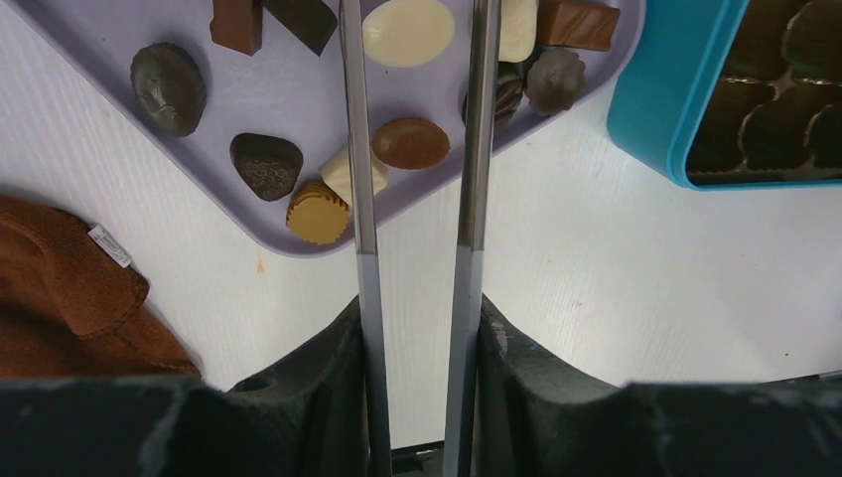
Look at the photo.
Measure the width of the chocolate near (267, 158) from the image. Measure in mm. Reply in plain English. -> The real width of the chocolate near (267, 158) is roughly 30mm.
Camera-to-white tag near (100, 236) range? Measure in mm. Reply in plain English. -> Measured from the camera, the white tag near (100, 236) is 212mm away.
